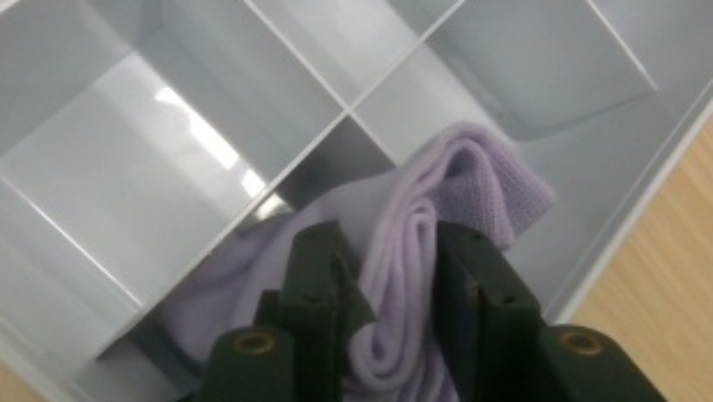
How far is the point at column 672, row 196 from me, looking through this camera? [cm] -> about 23 cm
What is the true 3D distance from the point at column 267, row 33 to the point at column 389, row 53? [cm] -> about 8 cm
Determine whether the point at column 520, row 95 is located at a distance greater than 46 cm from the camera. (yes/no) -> no
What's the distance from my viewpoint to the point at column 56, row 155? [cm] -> about 15 cm
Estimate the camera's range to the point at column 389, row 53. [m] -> about 0.19 m
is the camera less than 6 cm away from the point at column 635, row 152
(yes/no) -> no
